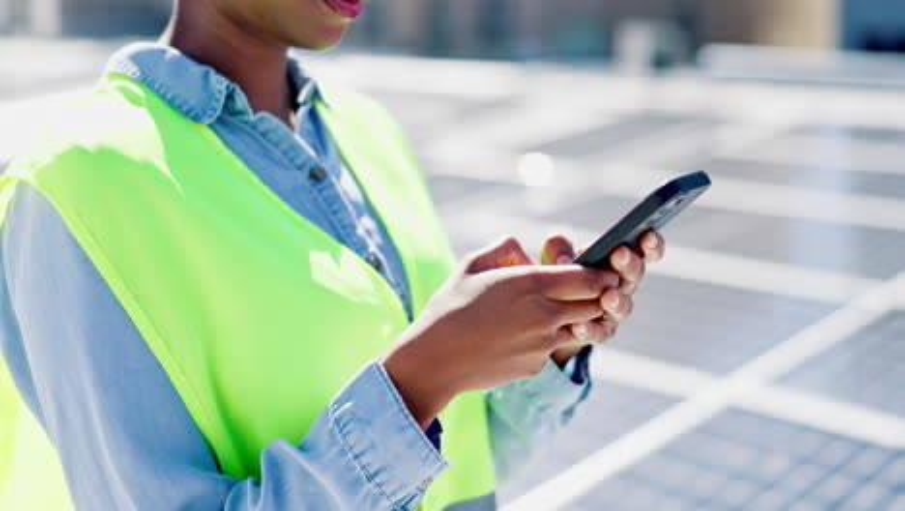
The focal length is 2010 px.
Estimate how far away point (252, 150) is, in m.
1.548
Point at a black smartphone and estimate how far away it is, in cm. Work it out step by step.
Location: (646, 217)
Edge pixels: (579, 264), (706, 173)
Apparent span = sqrt((706 - 579)**2 + (264 - 173)**2) = 156 px
Physical span ~ 10.9 cm
Distance from the camera = focal length * physical span / apparent span = 2010 * 10.9 / 156 = 140.4 cm
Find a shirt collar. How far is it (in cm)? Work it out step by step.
Location: (196, 80)
Edge pixels: (107, 66), (325, 101)
Apparent span = sqrt((325 - 107)**2 + (101 - 66)**2) = 221 px
Physical span ~ 16.6 cm
Distance from the camera = focal length * physical span / apparent span = 2010 * 16.6 / 221 = 151.0 cm
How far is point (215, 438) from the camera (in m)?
1.404
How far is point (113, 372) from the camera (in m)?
1.351
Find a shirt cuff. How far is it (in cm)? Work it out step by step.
Location: (385, 436)
Edge pixels: (350, 382), (420, 492)
Apparent span = sqrt((420 - 350)**2 + (492 - 382)**2) = 130 px
Physical span ~ 8.8 cm
Distance from the camera = focal length * physical span / apparent span = 2010 * 8.8 / 130 = 136.1 cm
